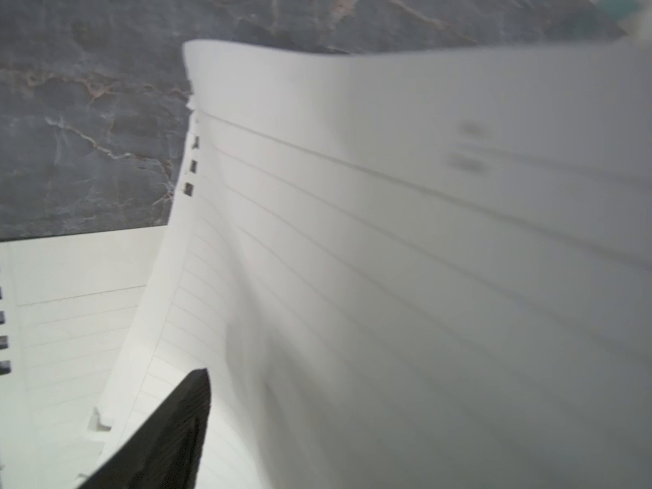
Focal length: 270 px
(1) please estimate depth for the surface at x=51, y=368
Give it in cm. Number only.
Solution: 10.6
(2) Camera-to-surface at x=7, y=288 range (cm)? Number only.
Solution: 10.0
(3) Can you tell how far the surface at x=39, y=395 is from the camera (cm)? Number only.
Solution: 10.4
